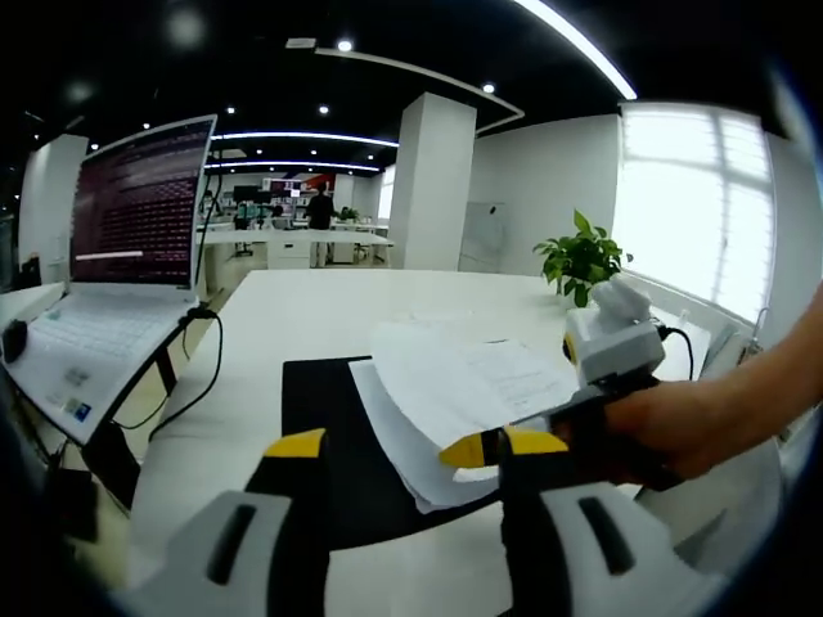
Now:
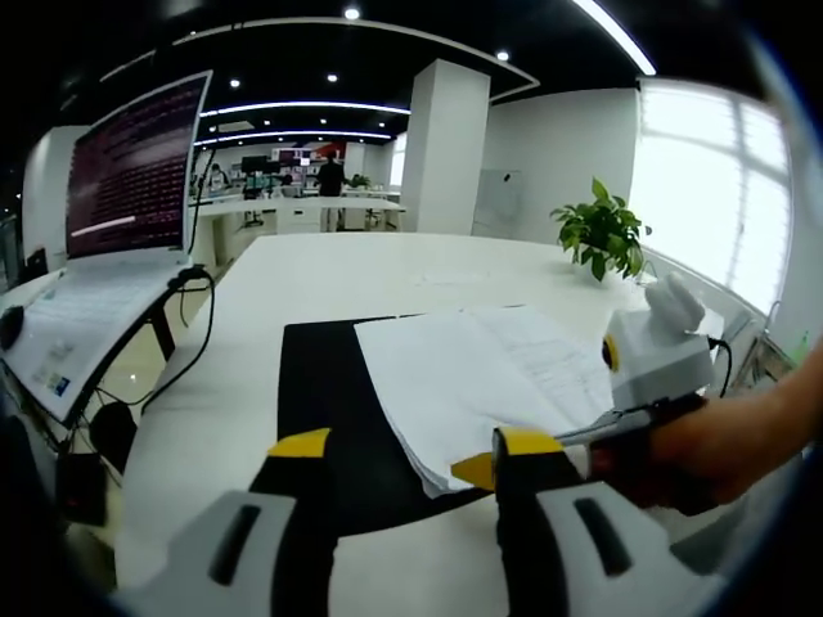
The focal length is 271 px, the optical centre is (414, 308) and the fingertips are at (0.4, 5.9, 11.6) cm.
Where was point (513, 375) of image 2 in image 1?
[496, 406]
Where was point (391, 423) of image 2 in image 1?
[385, 450]
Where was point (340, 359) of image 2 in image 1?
[335, 393]
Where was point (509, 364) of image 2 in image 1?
[493, 397]
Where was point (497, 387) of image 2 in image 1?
[481, 416]
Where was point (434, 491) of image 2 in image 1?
[426, 507]
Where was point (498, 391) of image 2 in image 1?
[482, 419]
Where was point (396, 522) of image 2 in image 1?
[390, 536]
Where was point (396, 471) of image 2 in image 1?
[391, 493]
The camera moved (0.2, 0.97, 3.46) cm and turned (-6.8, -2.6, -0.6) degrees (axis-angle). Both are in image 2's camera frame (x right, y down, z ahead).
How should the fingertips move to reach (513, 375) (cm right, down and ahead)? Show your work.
In image 1: (496, 406)
Lens distortion: small
Without the rotation = (496, 406) rotated by (6.8, 2.6, 0.6) degrees = (506, 373)
Shift in x = 506 - 513 = -7 px, too small to triangulate
Depth by eye ≈ 32.3 cm
Right of the camera ≈ 12.8 cm
Down from the camera ≈ 8.7 cm
From the fingertips = (right, down, depth) - fingertips = (12.8, 8.7, 32.3) - (0.4, 5.9, 11.6) = (12.4, 2.8, 20.7) cm
Would the fingertips close on that exact spot? no
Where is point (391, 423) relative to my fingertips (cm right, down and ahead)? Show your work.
In image 1: (385, 450)
Lens distortion: too large to triangulate
Depth by eye ≈ 25.0 cm
Right of the camera ≈ -2.2 cm
Down from the camera ≈ 11.4 cm
From the fingertips = (right, down, depth) - fingertips = (-2.2, 11.4, 25.0) - (0.4, 5.9, 11.6) = (-2.6, 5.5, 13.4) cm
Would the fingertips close on that exact spot? no
